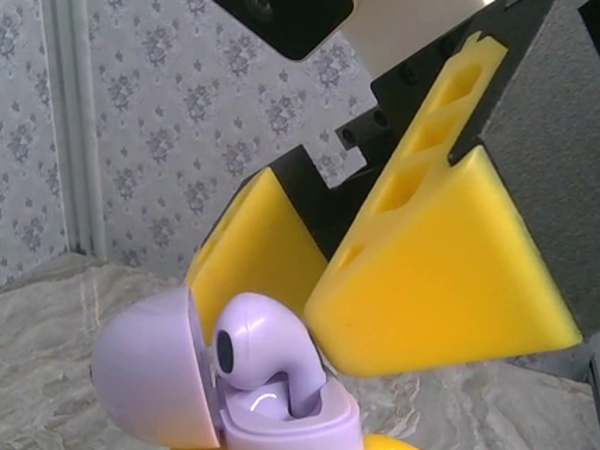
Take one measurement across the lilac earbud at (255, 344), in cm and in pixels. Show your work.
Real size ≈ 2.0 cm
Edge pixels: (217, 326), (326, 379)
Size in the image = sqrt((326 - 217)^2 + (379 - 326)^2) = 121 px
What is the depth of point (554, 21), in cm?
8.5
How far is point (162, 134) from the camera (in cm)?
75.2
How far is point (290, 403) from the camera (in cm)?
8.6
